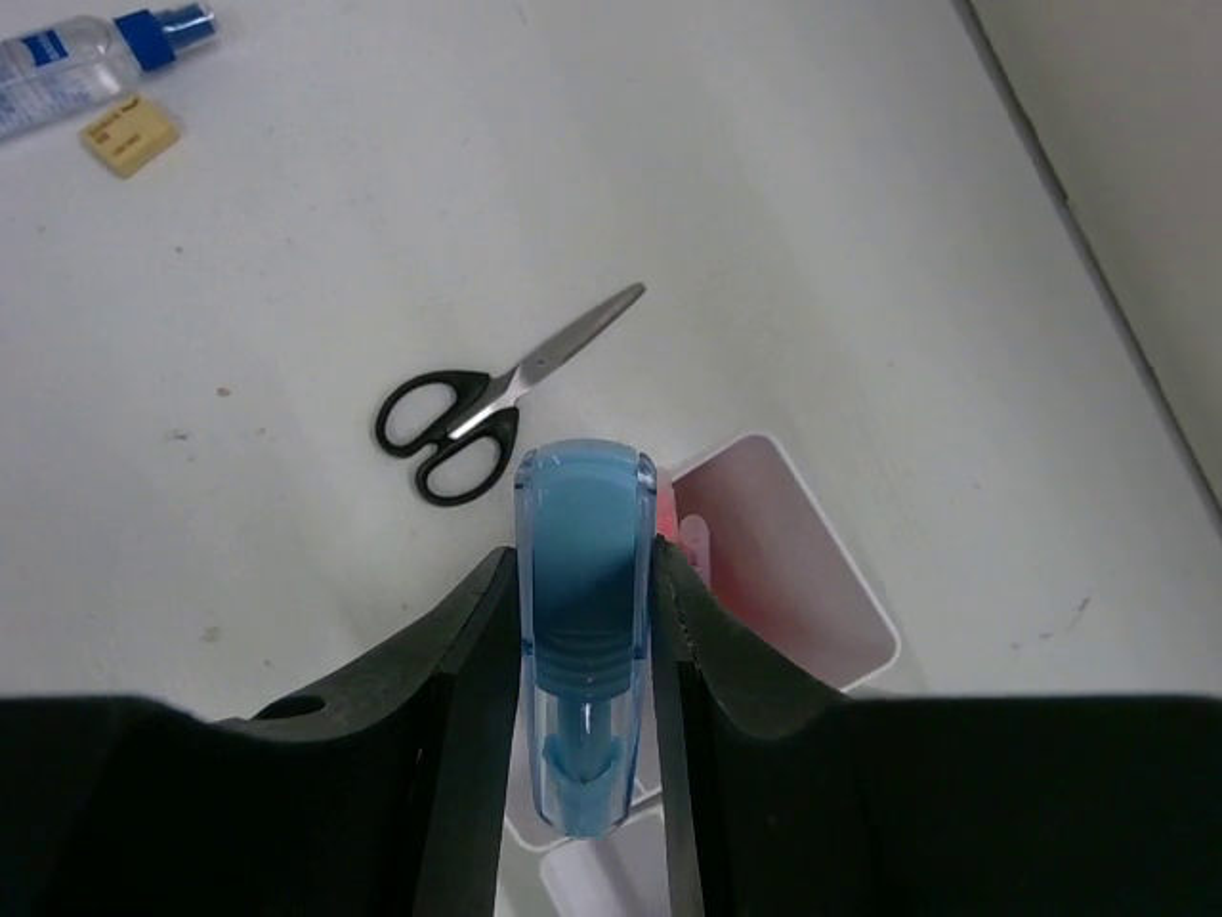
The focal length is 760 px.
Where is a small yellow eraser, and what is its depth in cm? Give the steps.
Pixel: (134, 132)
Opposite edges: (100, 157), (160, 111)
Size in the image = √((160 − 100)² + (157 − 111)²) = 76 px
Actual size ≈ 3.4 cm
Distance from the camera = focal length × actual size / size in the image = 760 × 3.4 / 76 = 34.0 cm
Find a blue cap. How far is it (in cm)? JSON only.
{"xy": [155, 37], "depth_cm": 33.5}
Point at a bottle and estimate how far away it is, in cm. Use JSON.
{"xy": [83, 62], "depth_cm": 32.2}
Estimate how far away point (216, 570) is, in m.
0.33
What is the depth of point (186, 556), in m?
0.33
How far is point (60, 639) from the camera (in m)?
0.31
